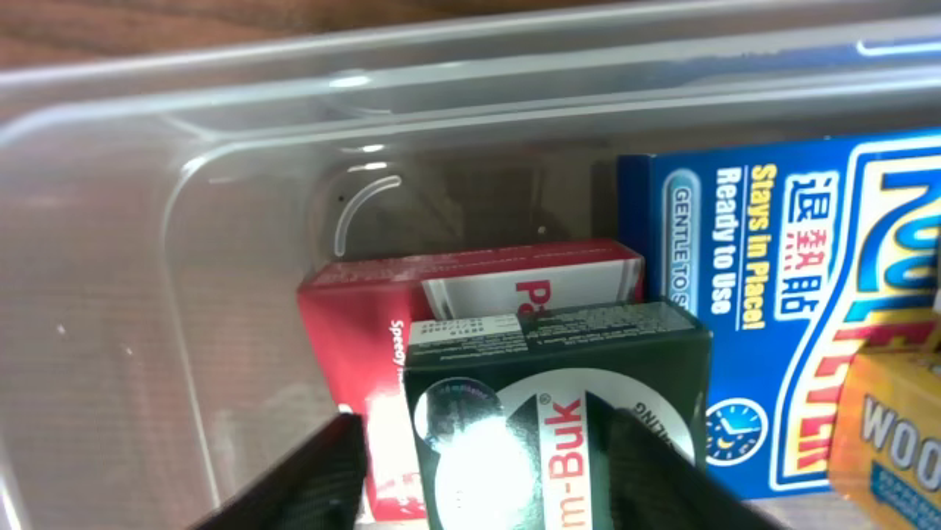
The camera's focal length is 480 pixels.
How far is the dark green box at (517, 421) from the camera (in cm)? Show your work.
Physical size ≈ 6.0 cm
Edge pixels: (413, 427), (703, 411)
Apparent size = sqrt((703 - 413)^2 + (427 - 411)^2) = 290 px
Depth = focal length * physical size / apparent size = 480 * 6.0 / 290 = 9.9 cm
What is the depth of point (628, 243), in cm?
13.3
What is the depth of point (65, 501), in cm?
17.2
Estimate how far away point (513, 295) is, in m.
0.12
